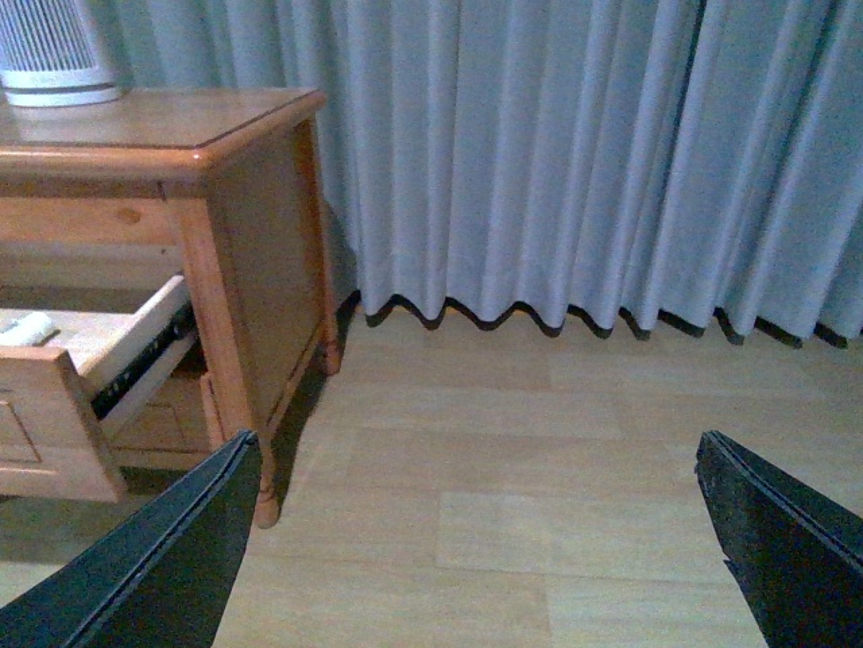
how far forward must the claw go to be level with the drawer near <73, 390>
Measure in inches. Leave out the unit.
9
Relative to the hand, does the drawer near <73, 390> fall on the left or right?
left
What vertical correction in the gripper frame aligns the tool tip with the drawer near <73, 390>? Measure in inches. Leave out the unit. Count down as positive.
6
